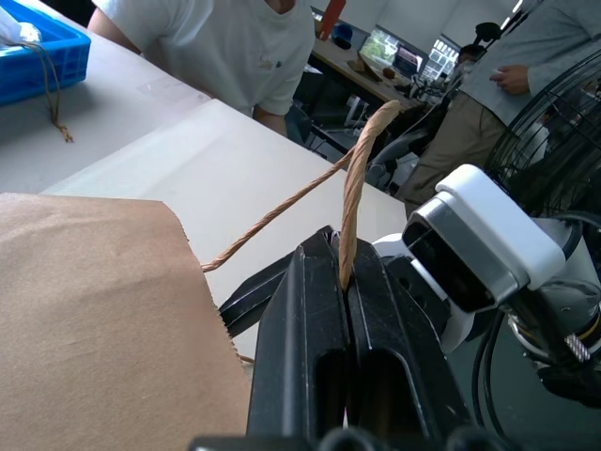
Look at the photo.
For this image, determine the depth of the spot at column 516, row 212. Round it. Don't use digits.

five inches

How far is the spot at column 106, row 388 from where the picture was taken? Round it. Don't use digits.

four inches

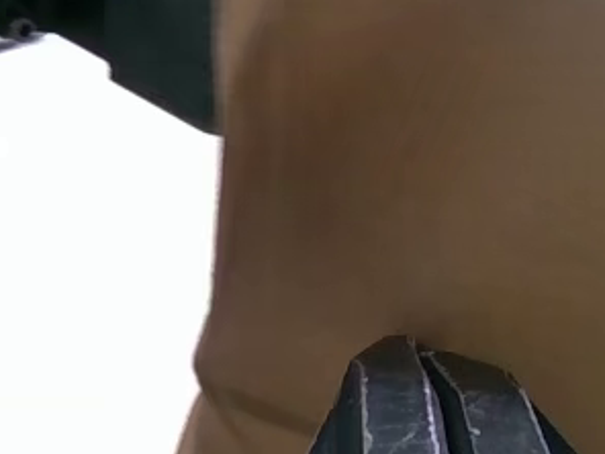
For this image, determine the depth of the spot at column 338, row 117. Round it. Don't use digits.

four inches

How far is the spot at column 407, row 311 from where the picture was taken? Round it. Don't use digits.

four inches

